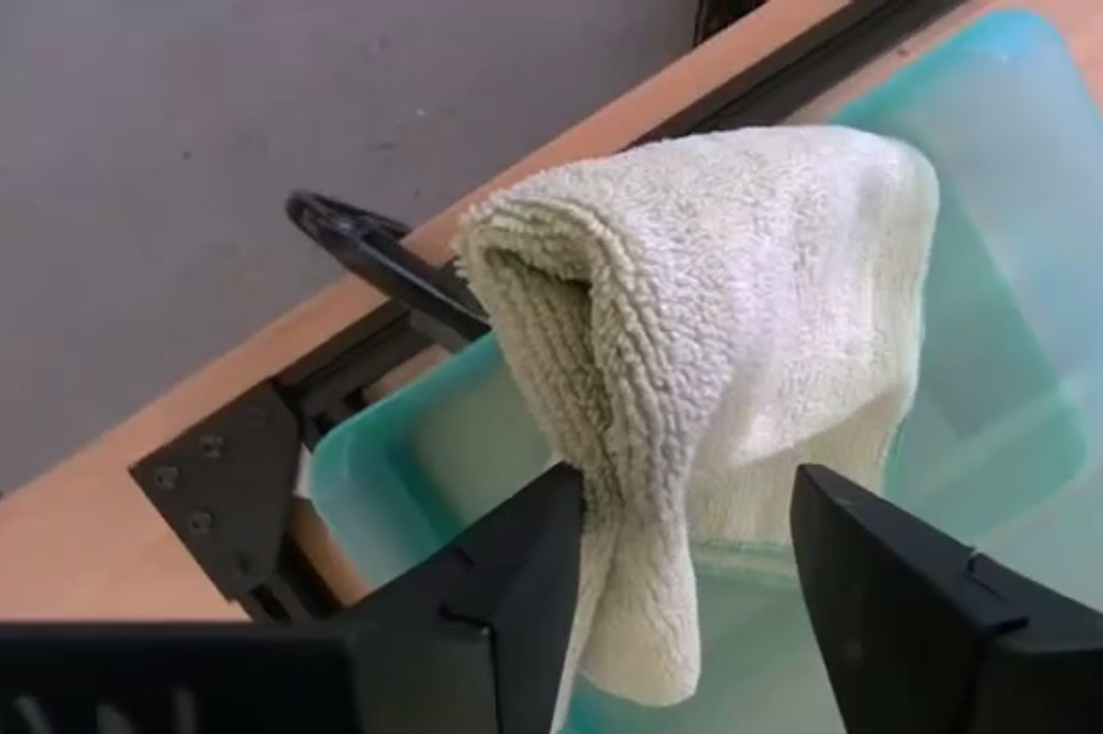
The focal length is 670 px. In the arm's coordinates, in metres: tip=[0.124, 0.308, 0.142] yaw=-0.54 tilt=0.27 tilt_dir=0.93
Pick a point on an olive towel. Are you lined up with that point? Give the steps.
Olive towel: pixel (732, 353)
Going straight down, the gripper lands at: (696, 497)
Error right in the picture ≈ 0.007 m
Error up in the picture ≈ 0.023 m
Picture right, in the arm's axes = (cos(yaw), sin(yaw)) = (cos(-0.54), sin(-0.54)) = (0.858, -0.514)
Picture up, in the arm's axes = (-sin(yaw), cos(yaw)) = (0.514, 0.858)
Move = error right × picture right + error up × picture up = 0.007 × (0.858, -0.514) + 0.023 × (0.514, 0.858) = (0.018, 0.016) m
New position = tip + move = (0.124, 0.308) + (0.018, 0.016) = (0.142, 0.324) m
Distance to move = √(0.018² + 0.016²) = 0.024 m
Lined up (within 0.02 m)? 0.024 ≥ 0.02, so no
